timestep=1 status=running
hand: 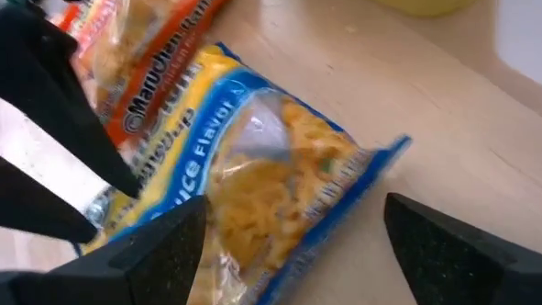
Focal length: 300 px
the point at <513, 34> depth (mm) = 109
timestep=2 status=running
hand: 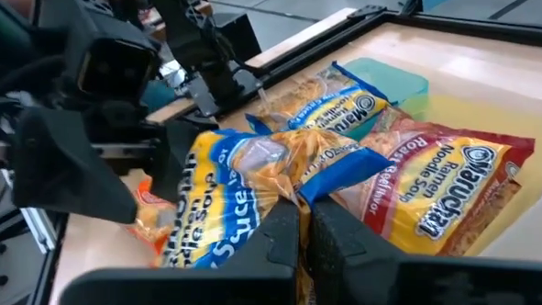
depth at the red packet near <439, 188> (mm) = 205
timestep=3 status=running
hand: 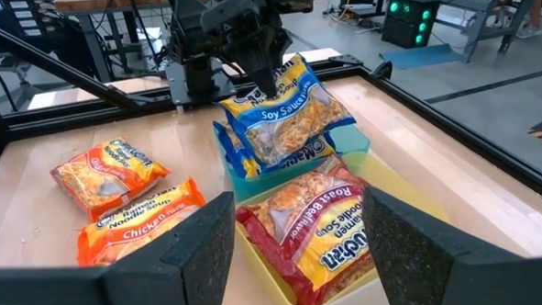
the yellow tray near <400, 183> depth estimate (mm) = 336
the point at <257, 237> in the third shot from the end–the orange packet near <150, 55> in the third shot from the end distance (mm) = 126
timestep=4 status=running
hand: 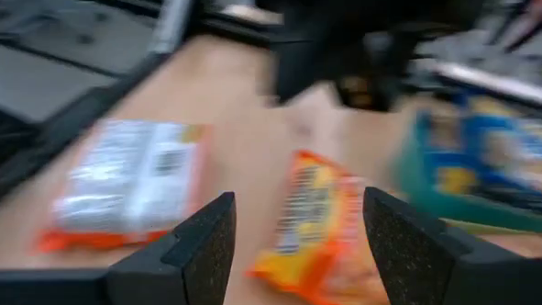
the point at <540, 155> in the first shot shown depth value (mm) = 97
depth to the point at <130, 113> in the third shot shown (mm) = 564
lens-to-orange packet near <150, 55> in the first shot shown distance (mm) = 170
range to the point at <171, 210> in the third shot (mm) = 330
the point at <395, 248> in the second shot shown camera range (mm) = 66
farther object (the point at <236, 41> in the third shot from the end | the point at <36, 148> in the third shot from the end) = point at <236, 41> in the third shot from the end
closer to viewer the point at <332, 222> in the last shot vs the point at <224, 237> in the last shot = point at <224, 237> in the last shot
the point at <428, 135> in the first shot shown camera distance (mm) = 114
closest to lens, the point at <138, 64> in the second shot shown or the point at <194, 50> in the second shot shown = point at <138, 64> in the second shot shown
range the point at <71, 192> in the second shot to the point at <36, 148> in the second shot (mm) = 32
